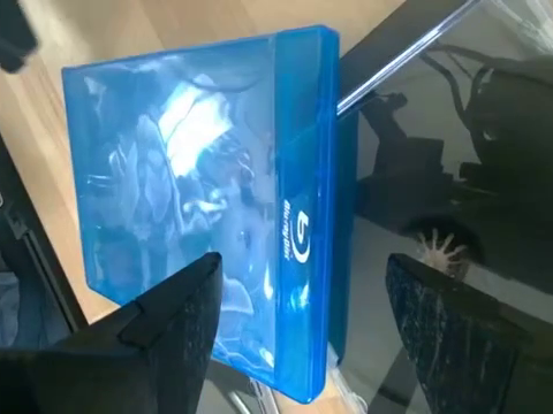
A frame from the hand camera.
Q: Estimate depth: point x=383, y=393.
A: 153 millimeters
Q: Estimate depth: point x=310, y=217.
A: 125 millimeters
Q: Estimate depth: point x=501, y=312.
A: 69 millimeters
